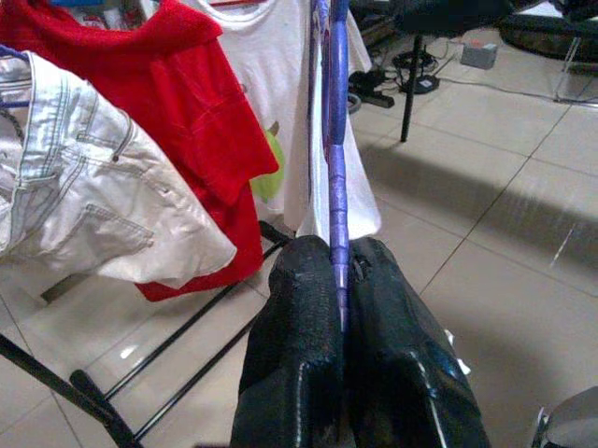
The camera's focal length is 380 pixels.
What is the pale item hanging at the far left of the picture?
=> White denim shorts
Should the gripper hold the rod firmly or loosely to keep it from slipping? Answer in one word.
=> Firmly
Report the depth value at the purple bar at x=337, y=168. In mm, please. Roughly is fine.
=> 94
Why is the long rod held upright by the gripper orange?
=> The rod isn't orange; it's purple.
